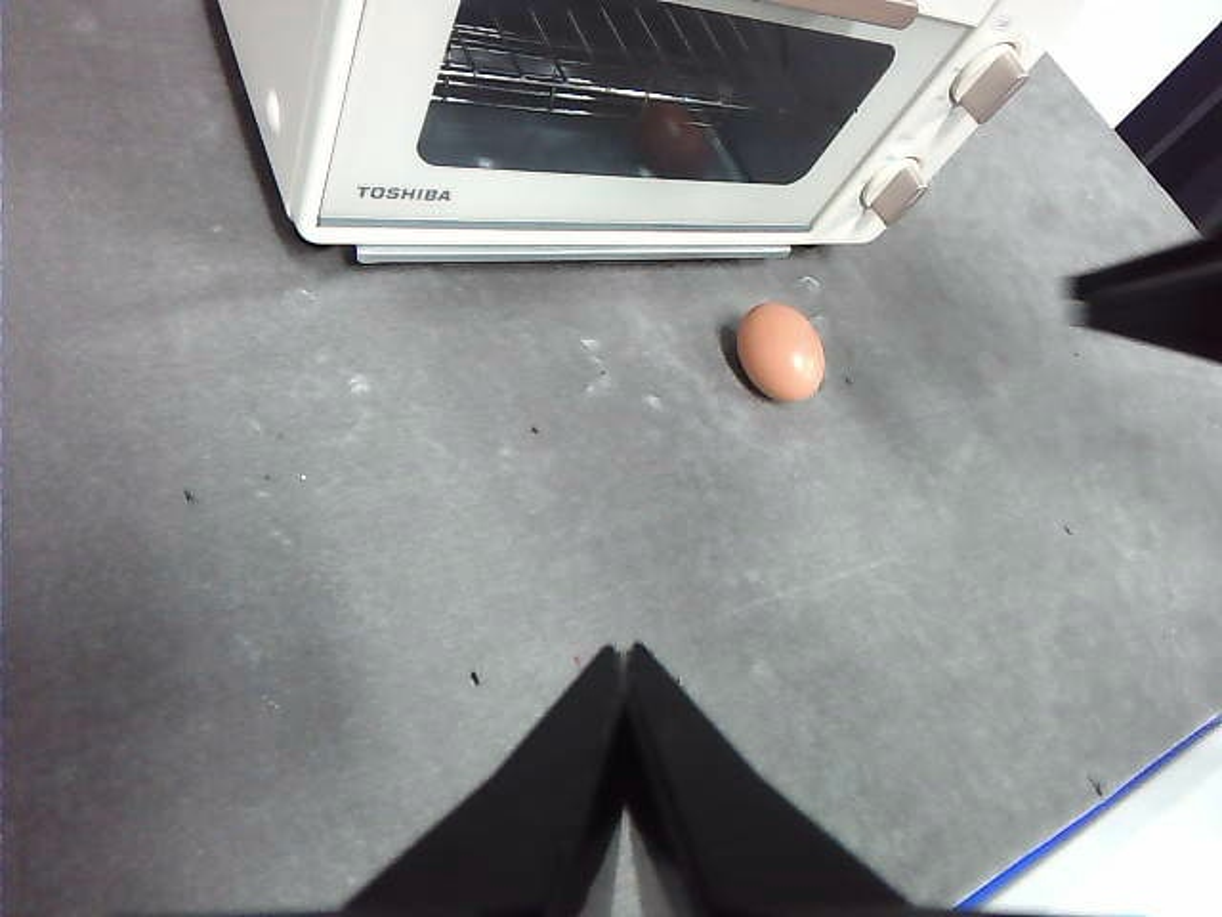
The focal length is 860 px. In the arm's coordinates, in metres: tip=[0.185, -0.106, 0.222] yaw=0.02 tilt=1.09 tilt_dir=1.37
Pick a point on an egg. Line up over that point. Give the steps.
Egg: at (783, 362)
Going straight down, the gripper lands: below the picture
Error right in the picture: about 0.159 m
Error up in the picture: about 0.280 m
Picture right, in the arm's axes = (cos(yaw), sin(yaw)) = (cos(0.02), sin(0.02)) = (1.000, 0.020)
Picture up, in the arm's axes = (-sin(yaw), cos(yaw)) = (-0.020, 1.000)
Move = error right * picture right + error up * picture up = 0.159 * (1.000, 0.020) + 0.280 * (-0.020, 1.000) = (0.153, 0.283) m
Goal = tip + move = (0.185, -0.106) + (0.153, 0.283) = (0.338, 0.177) m
Distance to move = sqrt(0.153^2 + 0.283^2) = 0.322 m
Lined up before the move (within 0.02 m)? 0.322 >= 0.02, so no
